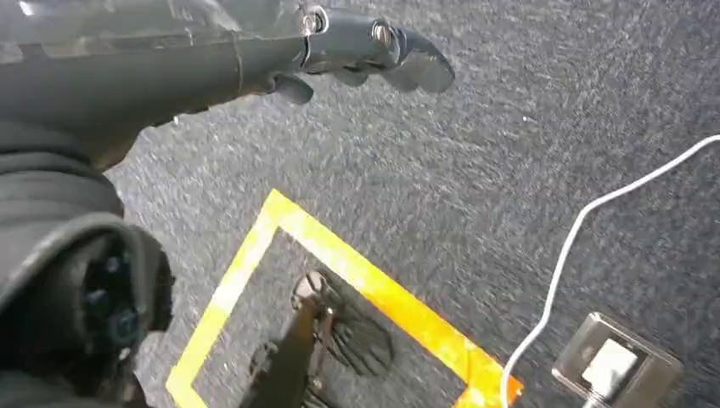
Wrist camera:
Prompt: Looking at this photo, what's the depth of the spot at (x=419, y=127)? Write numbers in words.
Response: seventy-eight centimetres

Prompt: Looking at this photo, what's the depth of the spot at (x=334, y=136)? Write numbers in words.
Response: eighty-five centimetres

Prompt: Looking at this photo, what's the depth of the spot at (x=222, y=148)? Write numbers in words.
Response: ninety-seven centimetres

